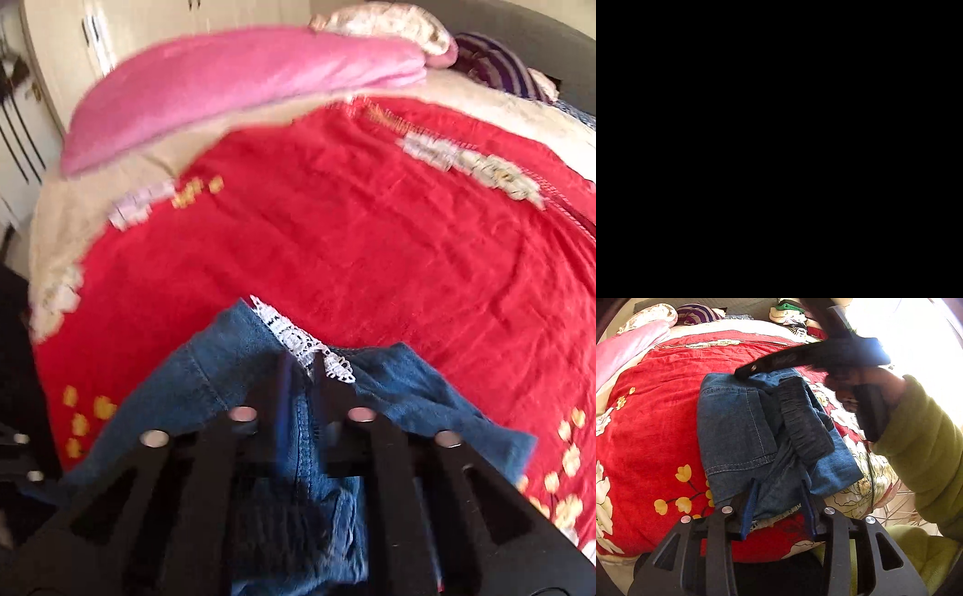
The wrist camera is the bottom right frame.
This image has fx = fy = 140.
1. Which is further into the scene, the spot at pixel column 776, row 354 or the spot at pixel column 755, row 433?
the spot at pixel column 755, row 433
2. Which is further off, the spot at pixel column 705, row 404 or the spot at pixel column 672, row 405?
the spot at pixel column 672, row 405
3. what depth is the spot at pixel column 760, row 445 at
roughly 127 millimetres
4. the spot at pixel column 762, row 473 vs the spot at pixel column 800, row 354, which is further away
the spot at pixel column 762, row 473
